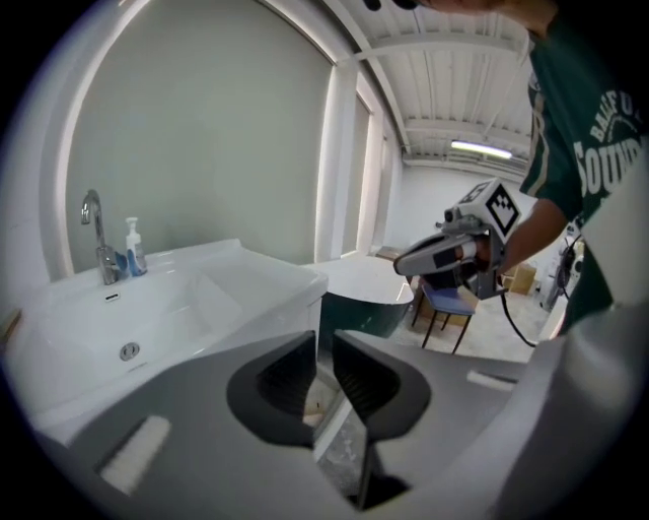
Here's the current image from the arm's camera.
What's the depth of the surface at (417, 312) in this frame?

About 1.374 m

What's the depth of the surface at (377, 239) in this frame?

About 2.973 m

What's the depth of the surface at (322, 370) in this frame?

About 0.375 m

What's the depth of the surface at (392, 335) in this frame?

About 1.239 m

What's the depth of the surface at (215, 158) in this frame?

About 0.556 m

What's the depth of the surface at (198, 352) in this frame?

About 0.146 m

